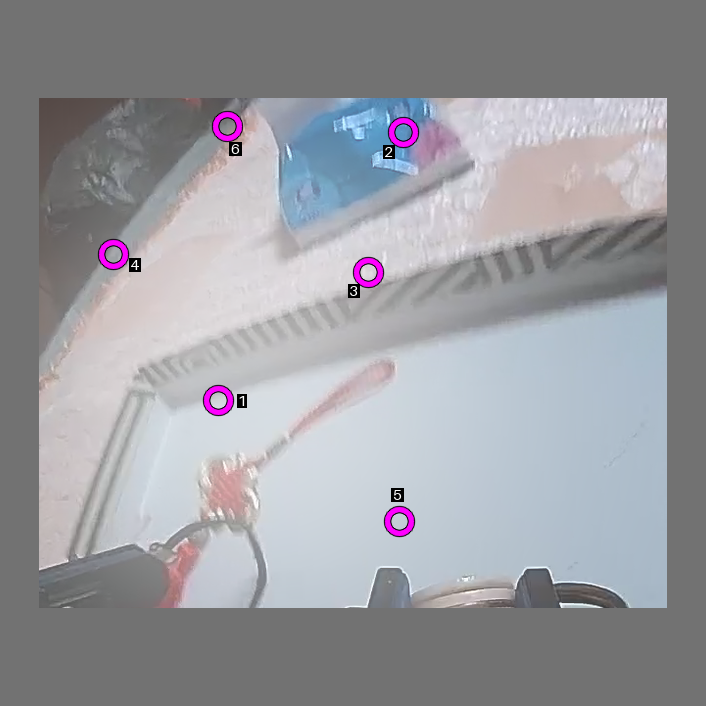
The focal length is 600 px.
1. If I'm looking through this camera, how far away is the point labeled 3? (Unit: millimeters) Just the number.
369
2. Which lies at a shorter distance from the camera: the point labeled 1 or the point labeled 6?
point labeled 1
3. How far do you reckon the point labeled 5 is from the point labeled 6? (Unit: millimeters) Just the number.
720
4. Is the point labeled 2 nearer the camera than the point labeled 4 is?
Yes.
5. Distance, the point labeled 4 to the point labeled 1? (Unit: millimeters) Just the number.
409
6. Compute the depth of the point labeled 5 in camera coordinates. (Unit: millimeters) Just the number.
235
